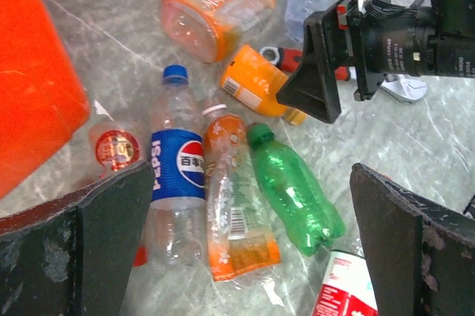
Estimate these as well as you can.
If a person described the green bottle at (306,211) as being to the left of the orange juice bottle at (217,7) here, did they get it right? Answer: No
If a printer prints this photo starting from its top edge, which of the orange juice bottle at (217,7) or the green bottle at (306,211) gets printed first? Answer: The orange juice bottle
Of the green bottle at (306,211) and the Pepsi bottle at (175,236), how many sit further right in the photo than the Pepsi bottle at (175,236): none or one? Answer: One
